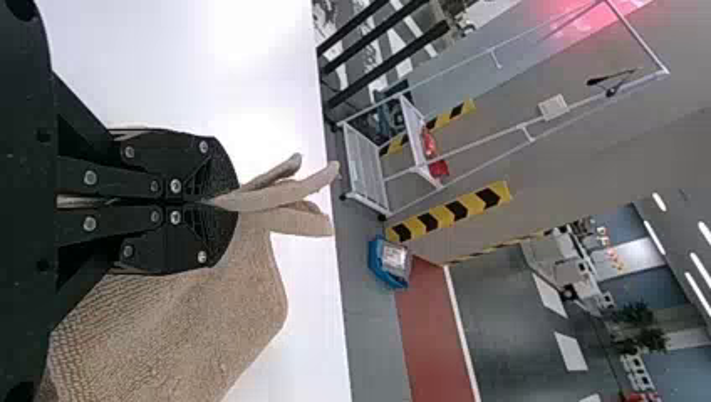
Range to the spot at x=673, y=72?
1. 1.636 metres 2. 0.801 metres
1
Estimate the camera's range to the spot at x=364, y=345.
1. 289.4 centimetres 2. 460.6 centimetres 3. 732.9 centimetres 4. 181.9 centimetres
4
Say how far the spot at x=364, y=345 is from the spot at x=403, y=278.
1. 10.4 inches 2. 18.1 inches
2
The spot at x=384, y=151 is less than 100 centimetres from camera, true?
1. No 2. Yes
1
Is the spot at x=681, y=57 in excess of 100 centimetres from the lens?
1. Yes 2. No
1
